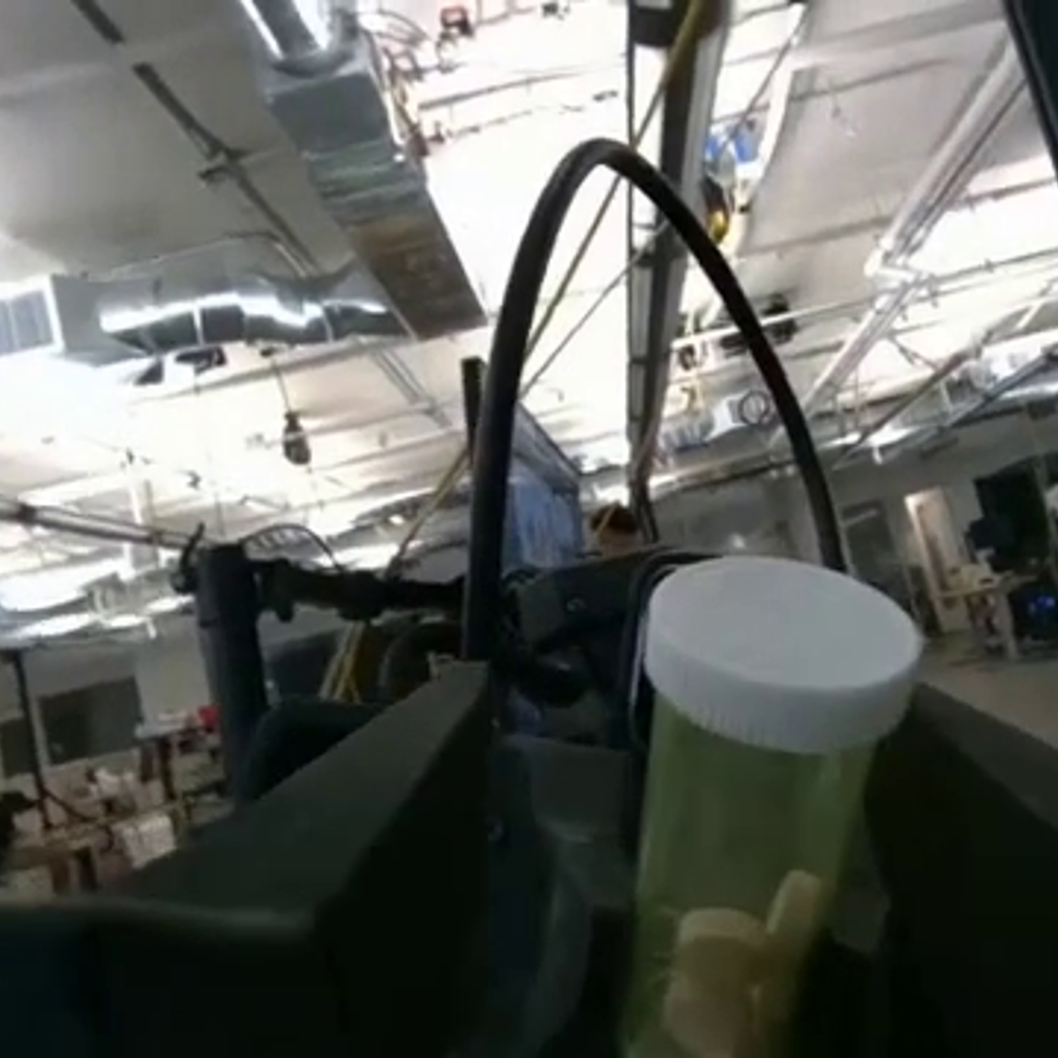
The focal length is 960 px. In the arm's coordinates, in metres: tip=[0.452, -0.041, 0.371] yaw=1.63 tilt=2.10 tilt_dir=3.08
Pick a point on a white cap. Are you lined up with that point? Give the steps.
White cap: at (780, 642)
Going straight down, the gripper lands at: (736, 959)
Error right in the image: about 0.009 m
Error up in the image: about -0.021 m, after correcting for the viewing angle (in raw pixels, the point is above the landing spot)
Image right, in the arm's axes = (cos(yaw), sin(yaw)) = (cos(1.63), sin(1.63)) = (-0.059, 0.998)
Image up, in the arm's axes = (-sin(yaw), cos(yaw)) = (-0.998, -0.059)
Move = error right * image right + error up * image up = 0.009 * (-0.059, 0.998) + (-0.021) * (-0.998, -0.059) = (0.020, 0.010) m
Target = tip + move = (0.452, -0.041) + (0.020, 0.010) = (0.472, -0.031) m
Distance to move = sqrt(0.020^2 + 0.010^2) = 0.022 m
Lined up (within 0.02 m)? 0.022 >= 0.02, so no
